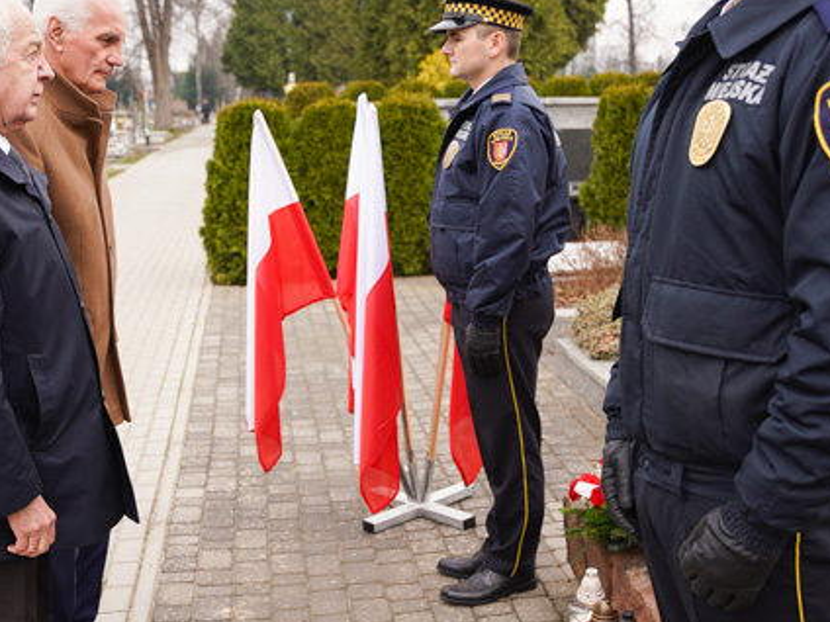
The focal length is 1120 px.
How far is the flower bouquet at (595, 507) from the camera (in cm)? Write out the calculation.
Endpoints: (582, 472), (623, 550)
Actual size ≈ 30.9 cm
Apparent size = √((623 - 582)² + (550 - 472)²) = 88 px
Depth = focal length · actual size / apparent size = 1120 · 30.9 / 88 = 393.3 cm
